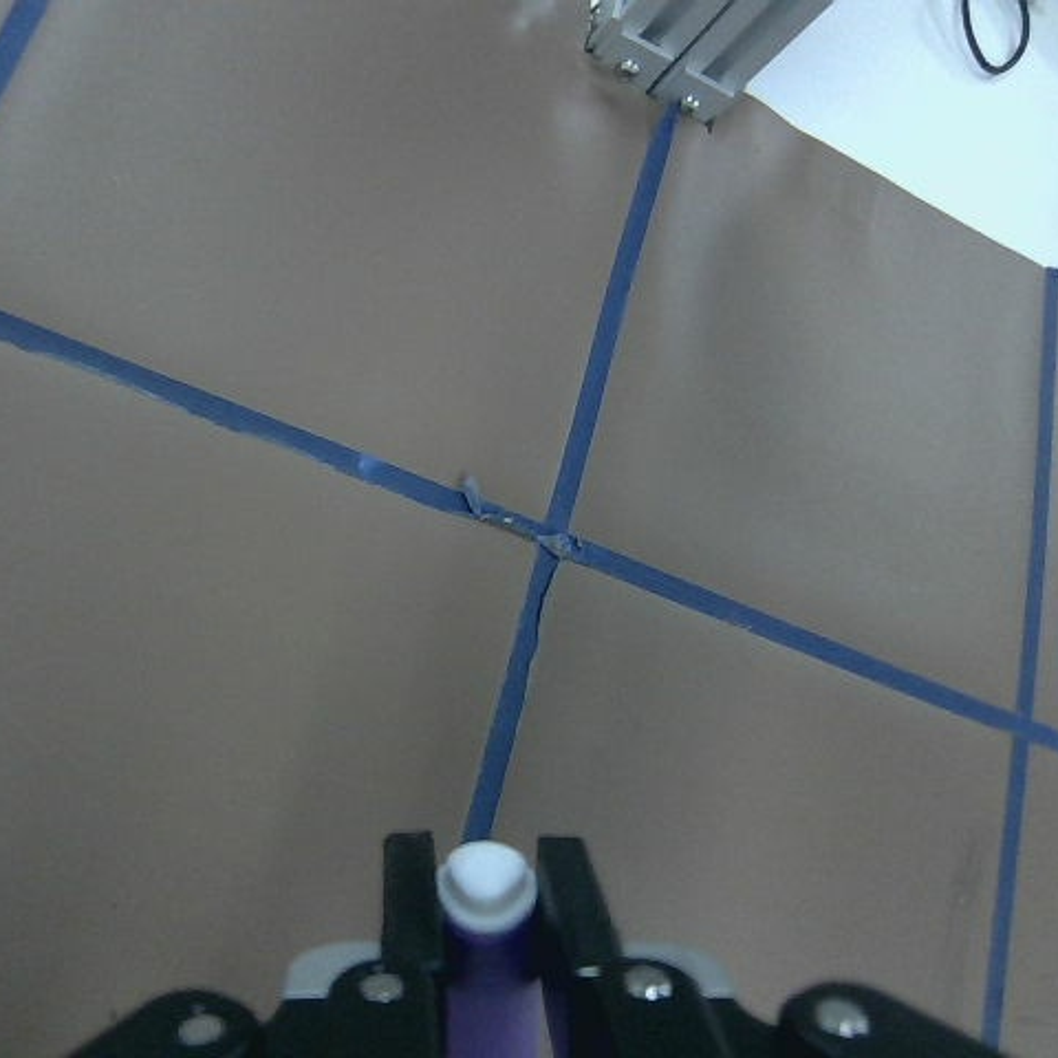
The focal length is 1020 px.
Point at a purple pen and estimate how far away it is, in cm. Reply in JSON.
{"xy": [483, 880], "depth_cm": 14.1}
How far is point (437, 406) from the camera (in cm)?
38.5
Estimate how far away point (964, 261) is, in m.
0.504
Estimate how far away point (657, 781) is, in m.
0.385
